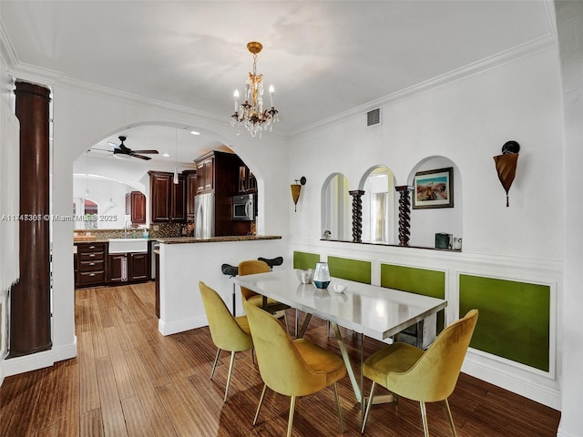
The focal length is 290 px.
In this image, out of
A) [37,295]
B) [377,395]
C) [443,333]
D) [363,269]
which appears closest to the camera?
[443,333]

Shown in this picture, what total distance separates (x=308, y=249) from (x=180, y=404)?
2.60 metres

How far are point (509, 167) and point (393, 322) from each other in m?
1.66

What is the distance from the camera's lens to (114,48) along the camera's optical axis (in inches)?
91.9

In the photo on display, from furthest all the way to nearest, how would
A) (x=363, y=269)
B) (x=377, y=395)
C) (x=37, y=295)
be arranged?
(x=363, y=269) → (x=37, y=295) → (x=377, y=395)

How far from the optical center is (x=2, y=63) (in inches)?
88.4

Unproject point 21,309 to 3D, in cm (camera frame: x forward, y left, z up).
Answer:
(260, 245, -82)

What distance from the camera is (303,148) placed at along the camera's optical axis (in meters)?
4.46

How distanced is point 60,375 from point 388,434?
276cm

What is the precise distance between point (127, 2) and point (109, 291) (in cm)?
518

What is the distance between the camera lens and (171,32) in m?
2.10

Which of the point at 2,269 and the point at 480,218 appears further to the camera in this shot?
the point at 480,218

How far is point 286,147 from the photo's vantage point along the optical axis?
4.72m

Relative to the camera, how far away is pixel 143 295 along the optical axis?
17.1ft

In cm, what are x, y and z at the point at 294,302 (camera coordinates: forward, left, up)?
(215, -2, -63)

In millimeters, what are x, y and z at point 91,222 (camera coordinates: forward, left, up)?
(8719, 6092, -125)

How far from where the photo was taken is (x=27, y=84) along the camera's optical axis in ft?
8.62

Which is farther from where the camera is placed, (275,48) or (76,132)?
(76,132)

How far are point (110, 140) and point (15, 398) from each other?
4350 millimetres

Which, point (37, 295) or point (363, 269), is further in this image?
point (363, 269)

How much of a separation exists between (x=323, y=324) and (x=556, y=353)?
7.46 ft

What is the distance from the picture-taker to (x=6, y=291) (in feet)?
7.99

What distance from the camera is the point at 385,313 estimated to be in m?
1.91
